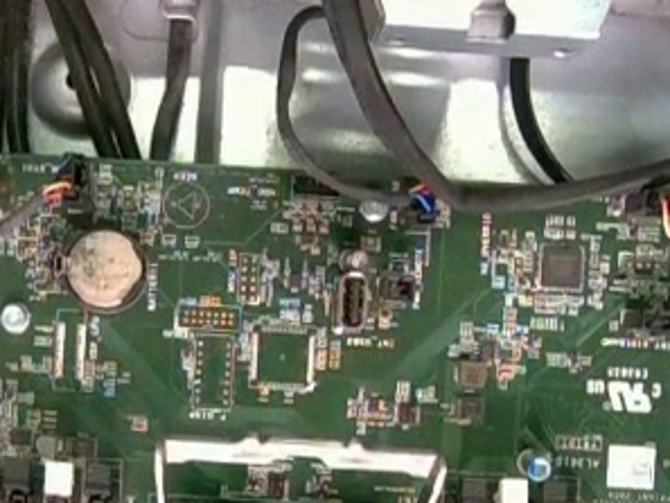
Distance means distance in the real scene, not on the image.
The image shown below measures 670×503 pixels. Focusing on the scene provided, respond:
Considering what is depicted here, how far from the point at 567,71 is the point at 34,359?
17.0 cm

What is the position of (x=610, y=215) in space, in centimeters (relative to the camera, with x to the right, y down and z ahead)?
(7.4, -0.9, 25.3)

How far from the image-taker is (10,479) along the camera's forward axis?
0.21 meters

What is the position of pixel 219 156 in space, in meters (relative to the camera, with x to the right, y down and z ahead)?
(-0.033, -0.026, 0.258)

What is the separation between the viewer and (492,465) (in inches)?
9.51

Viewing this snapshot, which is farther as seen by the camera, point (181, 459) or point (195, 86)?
point (195, 86)

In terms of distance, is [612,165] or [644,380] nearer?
[644,380]

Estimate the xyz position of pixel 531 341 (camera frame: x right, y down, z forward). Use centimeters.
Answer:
(5.3, 2.5, 24.7)

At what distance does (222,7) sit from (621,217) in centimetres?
12.6

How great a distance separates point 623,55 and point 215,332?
142 mm

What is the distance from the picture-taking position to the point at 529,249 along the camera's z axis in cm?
25.0

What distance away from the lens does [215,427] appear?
234 millimetres

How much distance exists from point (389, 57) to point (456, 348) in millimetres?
86

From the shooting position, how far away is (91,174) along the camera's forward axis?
0.24m

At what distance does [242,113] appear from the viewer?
0.26 m

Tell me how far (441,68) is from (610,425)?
0.362 feet

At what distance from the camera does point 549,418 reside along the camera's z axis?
24.5 cm

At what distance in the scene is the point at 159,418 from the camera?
9.18 inches

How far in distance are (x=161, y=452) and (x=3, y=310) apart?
2.25 inches

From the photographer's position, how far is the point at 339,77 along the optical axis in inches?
10.40
